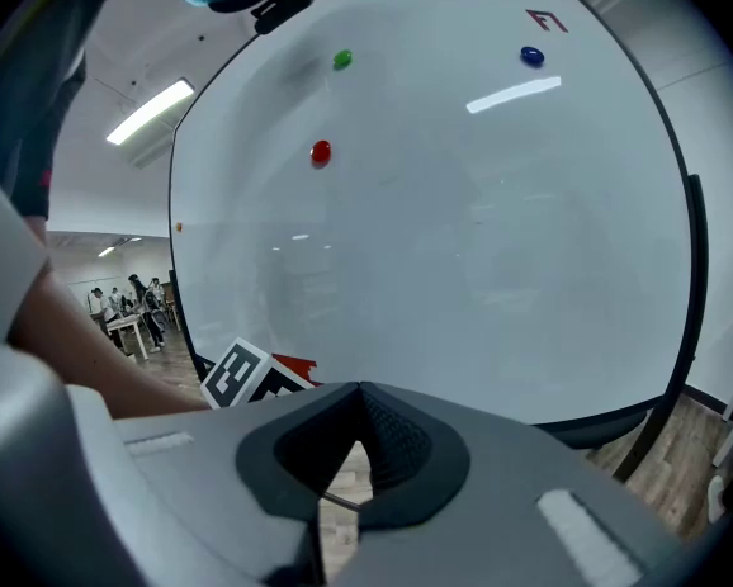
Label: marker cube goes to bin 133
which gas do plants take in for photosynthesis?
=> carbon dioxide
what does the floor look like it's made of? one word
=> wood
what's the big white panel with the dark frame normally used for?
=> writing with dry-erase markers
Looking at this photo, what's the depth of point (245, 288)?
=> About 34 cm
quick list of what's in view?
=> A whiteboard with coloured magnets, a cube with black and white markers, a gripper, an arm, ceiling lights and some people near a table.
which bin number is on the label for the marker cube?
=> bin 133
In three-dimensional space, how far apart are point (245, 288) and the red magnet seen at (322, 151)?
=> About 29 cm
